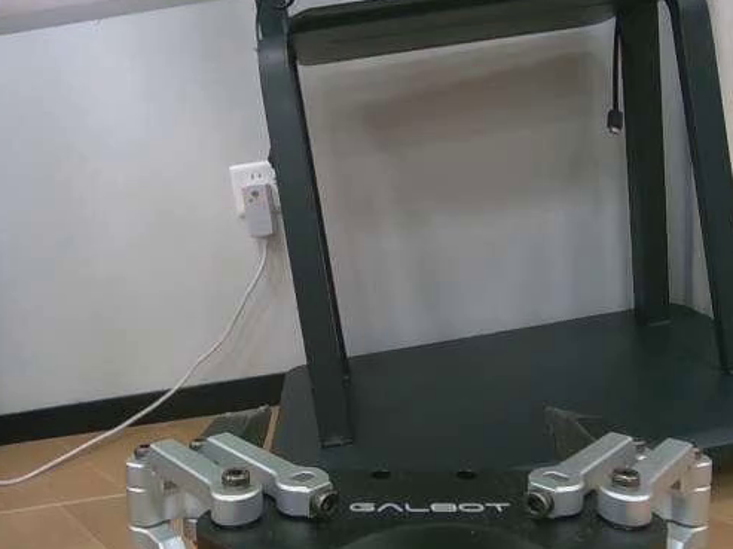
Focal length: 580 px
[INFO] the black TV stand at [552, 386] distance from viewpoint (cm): 78.6
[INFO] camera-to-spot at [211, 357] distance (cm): 106.1
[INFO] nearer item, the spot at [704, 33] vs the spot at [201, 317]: spot at [704, 33]
